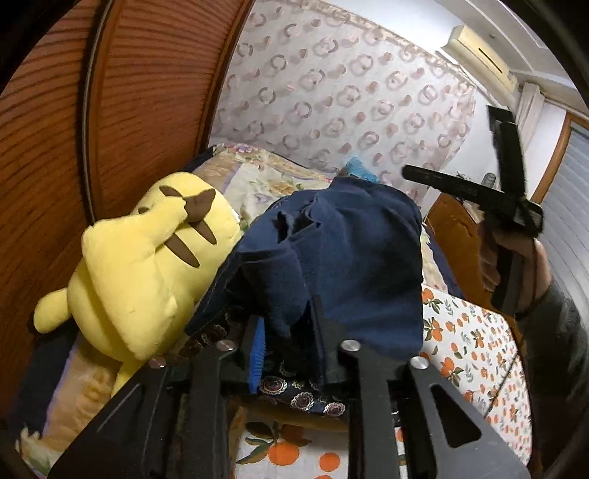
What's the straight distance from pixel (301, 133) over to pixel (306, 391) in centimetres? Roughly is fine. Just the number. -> 194
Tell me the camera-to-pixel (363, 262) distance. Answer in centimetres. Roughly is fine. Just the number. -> 18
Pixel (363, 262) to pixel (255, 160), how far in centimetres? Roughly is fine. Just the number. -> 105
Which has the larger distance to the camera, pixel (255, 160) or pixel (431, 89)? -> pixel (431, 89)
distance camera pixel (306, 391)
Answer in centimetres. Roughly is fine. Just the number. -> 11
